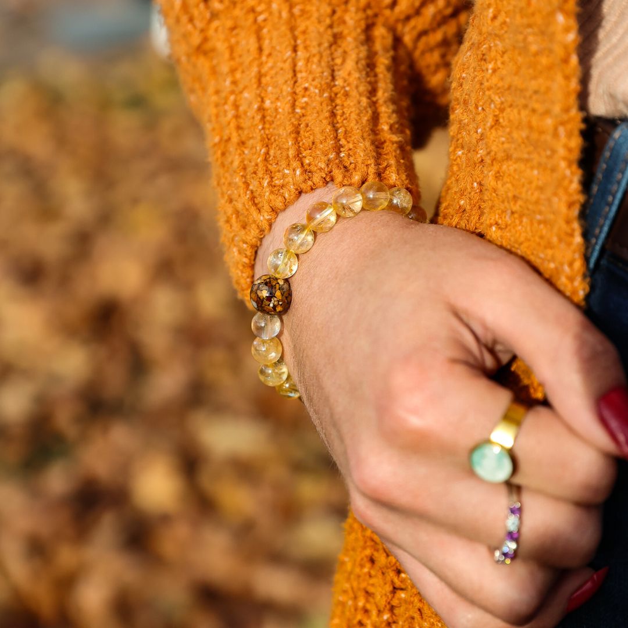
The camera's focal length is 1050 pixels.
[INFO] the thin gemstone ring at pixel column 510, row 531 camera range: 24.7cm
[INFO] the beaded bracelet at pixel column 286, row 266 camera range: 30.5cm
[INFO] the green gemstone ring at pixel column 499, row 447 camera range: 24.2cm
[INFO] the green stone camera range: 24.2cm
